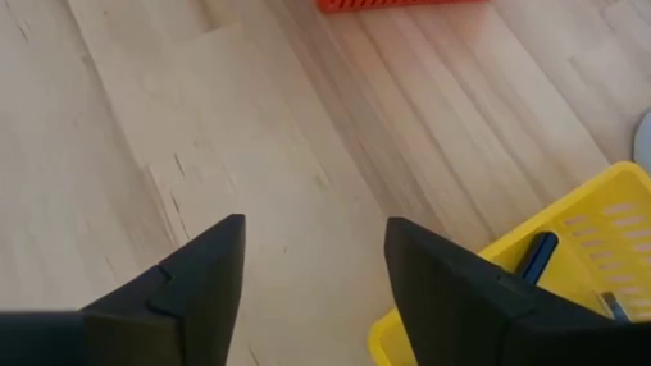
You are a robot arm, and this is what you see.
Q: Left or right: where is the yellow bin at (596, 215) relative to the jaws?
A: Right, that's it.
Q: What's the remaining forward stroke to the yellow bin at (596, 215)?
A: Around 9.3 cm to go.
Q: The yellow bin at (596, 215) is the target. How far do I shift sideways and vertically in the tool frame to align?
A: Go 15.0 cm to the right and 4.6 cm down.
